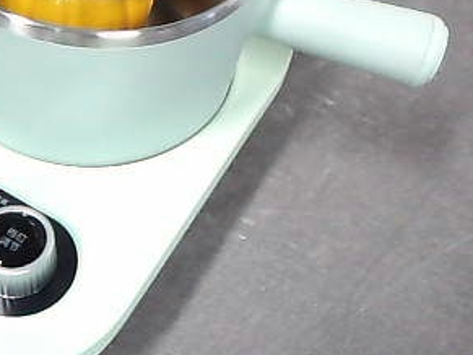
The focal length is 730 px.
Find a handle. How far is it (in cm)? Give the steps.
Pixel: (386, 39)
Opposite edges: (267, 11), (442, 55)
Apparent span = sqrt((442 - 267)^2 + (55 - 11)^2) = 180 px
Real span ≈ 7.7 cm
Distance = focal length * real span / apparent span = 730 * 7.7 / 180 = 31.2 cm
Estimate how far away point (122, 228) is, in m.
0.326
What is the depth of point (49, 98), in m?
0.301
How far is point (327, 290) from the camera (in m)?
0.385
